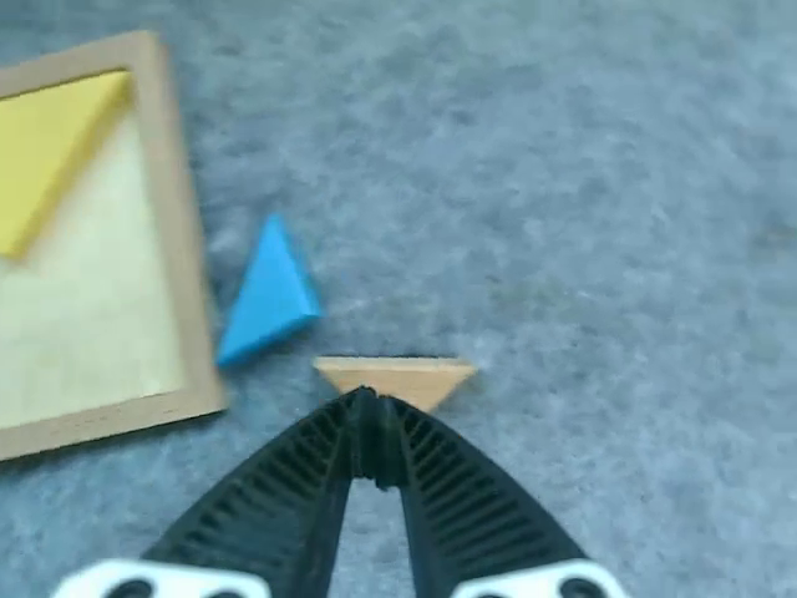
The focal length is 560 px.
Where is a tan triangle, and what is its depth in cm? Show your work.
Position in the image: (396, 375)
Endpoints: (328, 381), (459, 384)
Apparent size = sqrt((459 - 328)^2 + (384 - 381)^2) = 131 px
True size: about 3.9 cm
Depth = focal length * true size / apparent size = 560 * 3.9 / 131 = 16.7 cm
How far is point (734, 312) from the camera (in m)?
0.166
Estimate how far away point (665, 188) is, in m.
0.167
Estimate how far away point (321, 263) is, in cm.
17.4
